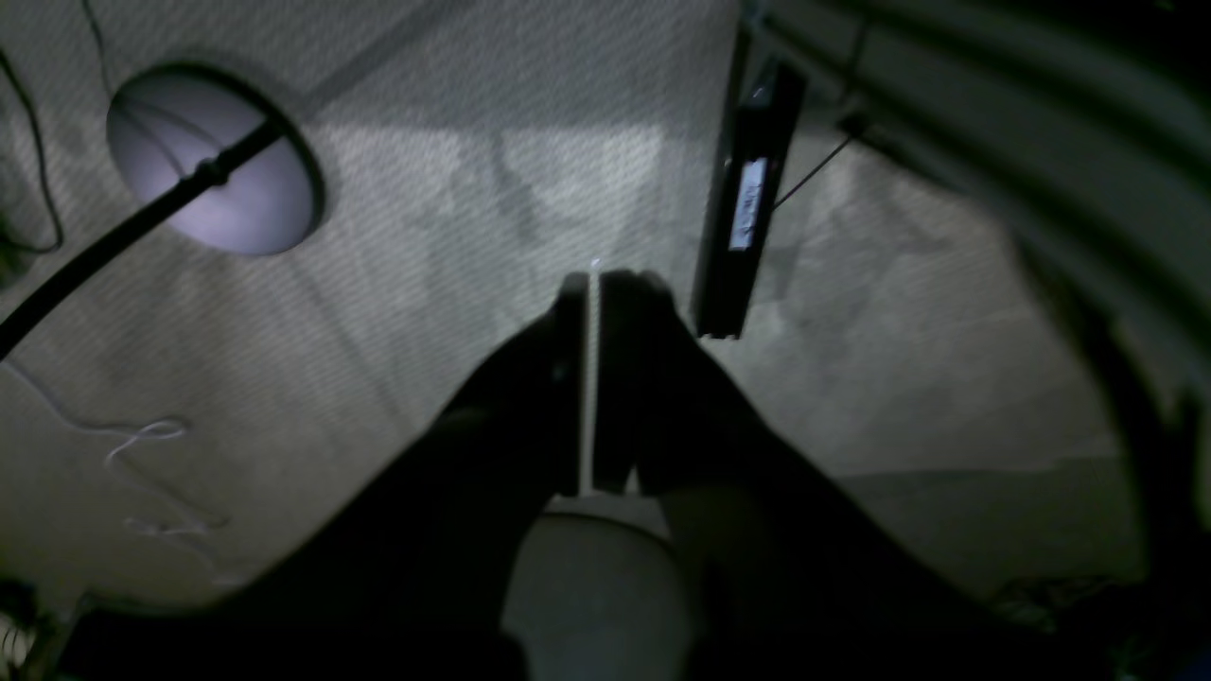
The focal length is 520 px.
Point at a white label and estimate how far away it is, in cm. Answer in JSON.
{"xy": [754, 168], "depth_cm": 56.3}
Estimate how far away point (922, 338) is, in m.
0.730
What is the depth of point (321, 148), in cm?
60.6
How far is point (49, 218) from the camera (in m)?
0.676
